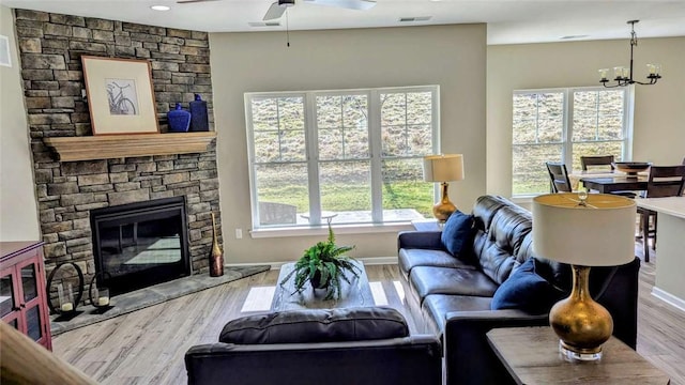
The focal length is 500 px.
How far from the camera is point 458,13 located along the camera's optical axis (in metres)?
4.95

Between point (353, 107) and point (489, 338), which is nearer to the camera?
point (489, 338)

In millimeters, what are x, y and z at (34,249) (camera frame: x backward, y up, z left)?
(-3480, -402, 2161)

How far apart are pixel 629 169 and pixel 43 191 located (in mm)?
6241

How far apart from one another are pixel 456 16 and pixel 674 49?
13.8 ft

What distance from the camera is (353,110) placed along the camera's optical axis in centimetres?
569

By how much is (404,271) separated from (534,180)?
4059 millimetres

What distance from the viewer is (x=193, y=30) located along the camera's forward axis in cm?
531

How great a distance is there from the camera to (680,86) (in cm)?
728

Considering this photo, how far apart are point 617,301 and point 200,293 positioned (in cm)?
377

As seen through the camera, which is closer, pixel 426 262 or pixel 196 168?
pixel 426 262

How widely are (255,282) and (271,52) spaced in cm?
254

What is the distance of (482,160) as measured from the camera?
5.73m

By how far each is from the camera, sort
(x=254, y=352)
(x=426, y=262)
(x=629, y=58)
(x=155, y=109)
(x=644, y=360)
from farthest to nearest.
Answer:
(x=629, y=58), (x=155, y=109), (x=426, y=262), (x=644, y=360), (x=254, y=352)

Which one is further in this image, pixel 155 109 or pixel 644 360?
pixel 155 109

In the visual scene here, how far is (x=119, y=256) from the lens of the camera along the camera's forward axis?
16.4 feet

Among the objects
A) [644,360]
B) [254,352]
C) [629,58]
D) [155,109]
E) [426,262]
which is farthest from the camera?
[629,58]

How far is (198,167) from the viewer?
5.51 meters

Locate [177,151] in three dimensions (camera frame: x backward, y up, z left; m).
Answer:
(-5.18, 0.43, 1.73)

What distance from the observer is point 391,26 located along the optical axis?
546cm

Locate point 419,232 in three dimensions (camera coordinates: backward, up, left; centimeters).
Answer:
(-462, -37, -71)

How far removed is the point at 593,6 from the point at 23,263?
539cm

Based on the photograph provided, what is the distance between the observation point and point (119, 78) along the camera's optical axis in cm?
481
